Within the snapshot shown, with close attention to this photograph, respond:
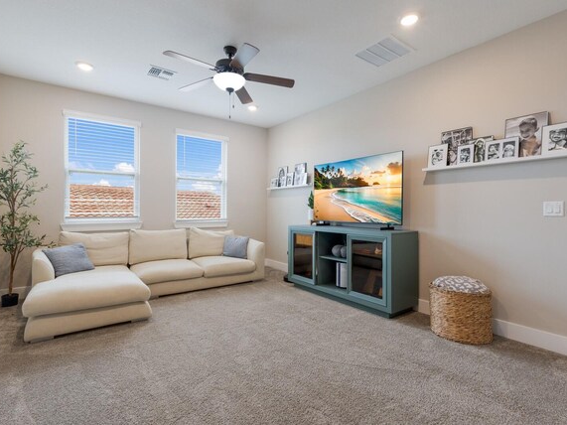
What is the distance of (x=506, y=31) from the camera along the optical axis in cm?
261

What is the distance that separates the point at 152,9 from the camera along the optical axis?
2.42 meters

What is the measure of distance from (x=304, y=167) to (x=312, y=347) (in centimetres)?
308

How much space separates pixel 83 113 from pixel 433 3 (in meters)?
4.33

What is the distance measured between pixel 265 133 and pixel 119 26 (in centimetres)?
338

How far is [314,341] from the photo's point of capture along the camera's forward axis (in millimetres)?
2510

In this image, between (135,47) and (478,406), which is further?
(135,47)

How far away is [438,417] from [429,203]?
2.18 meters

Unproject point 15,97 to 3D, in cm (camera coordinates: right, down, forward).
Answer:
(-332, -142, 371)

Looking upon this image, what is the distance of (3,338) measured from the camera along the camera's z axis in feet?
8.30

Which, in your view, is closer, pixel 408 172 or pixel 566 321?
pixel 566 321

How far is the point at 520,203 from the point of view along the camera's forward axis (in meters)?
2.56

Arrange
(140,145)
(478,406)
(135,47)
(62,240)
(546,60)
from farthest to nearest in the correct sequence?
(140,145) > (62,240) > (135,47) > (546,60) > (478,406)

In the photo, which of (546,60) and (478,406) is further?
(546,60)

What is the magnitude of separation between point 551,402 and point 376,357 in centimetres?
100

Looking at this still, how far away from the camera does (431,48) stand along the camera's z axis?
289 cm

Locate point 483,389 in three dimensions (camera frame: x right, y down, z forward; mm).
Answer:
(1246, 1107, 1832)

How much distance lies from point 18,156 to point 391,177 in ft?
14.2

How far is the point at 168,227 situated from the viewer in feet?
15.8

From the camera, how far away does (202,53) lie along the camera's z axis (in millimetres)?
3058

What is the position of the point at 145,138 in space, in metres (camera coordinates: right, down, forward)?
(-2.13, -1.14, 4.61)

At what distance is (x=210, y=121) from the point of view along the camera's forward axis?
5.20 meters

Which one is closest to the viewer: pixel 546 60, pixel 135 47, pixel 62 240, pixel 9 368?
pixel 9 368
